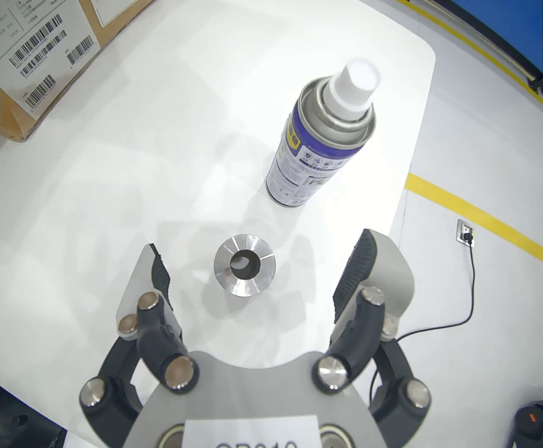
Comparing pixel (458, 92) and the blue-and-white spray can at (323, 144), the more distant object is pixel (458, 92).
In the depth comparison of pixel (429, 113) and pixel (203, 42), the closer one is pixel (203, 42).
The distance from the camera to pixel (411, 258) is nine hundred fourteen millimetres.
